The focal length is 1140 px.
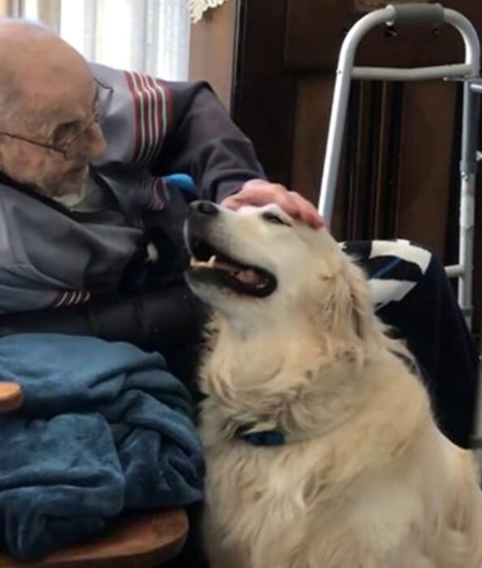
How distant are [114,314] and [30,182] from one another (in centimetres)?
21

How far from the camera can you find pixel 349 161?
114 inches

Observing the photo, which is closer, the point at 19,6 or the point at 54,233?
the point at 54,233

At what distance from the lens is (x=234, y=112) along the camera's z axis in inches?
107

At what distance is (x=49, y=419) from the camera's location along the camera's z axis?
126cm

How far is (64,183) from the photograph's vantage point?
157 cm

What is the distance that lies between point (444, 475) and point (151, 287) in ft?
1.62

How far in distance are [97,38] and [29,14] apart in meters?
0.19

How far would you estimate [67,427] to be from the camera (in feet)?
4.07

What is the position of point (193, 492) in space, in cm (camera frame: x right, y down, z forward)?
(-5, 23, 127)

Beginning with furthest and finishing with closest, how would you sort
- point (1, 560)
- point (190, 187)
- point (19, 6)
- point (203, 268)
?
point (19, 6), point (190, 187), point (203, 268), point (1, 560)

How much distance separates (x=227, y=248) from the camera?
4.75 ft

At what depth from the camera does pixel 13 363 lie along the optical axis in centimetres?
132

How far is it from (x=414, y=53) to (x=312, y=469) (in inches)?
63.9

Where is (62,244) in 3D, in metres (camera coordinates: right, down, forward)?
(-0.24, -0.05, 1.55)

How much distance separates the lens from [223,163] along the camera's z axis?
1768 millimetres

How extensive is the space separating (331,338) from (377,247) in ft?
1.41

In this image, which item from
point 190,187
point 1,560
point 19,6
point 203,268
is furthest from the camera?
point 19,6

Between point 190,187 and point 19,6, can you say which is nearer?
point 190,187

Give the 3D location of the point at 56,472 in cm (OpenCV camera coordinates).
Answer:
(-19, 19, 117)

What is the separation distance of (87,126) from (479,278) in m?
1.74

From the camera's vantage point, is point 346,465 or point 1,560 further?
point 346,465

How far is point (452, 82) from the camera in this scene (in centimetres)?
286
